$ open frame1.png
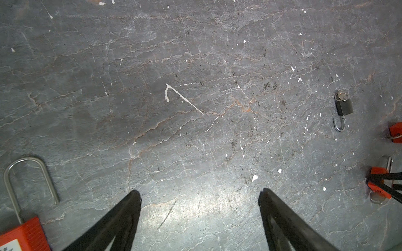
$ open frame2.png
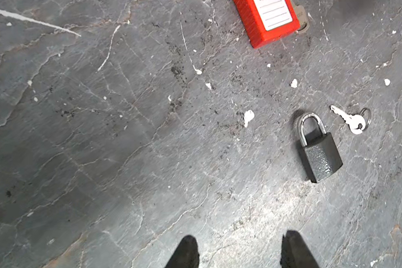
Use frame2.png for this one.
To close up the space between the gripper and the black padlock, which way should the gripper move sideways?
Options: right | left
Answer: right
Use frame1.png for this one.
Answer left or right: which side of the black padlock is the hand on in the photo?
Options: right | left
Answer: left
